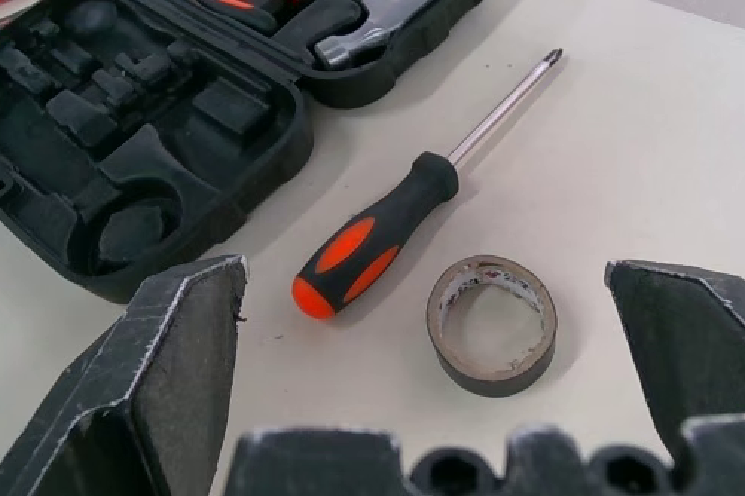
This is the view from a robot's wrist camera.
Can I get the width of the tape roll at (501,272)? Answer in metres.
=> around 0.046 metres
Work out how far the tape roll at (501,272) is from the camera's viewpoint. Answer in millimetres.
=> around 236 millimetres
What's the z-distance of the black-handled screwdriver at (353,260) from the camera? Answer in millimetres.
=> around 238 millimetres
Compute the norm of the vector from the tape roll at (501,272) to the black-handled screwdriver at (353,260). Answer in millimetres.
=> around 59 millimetres
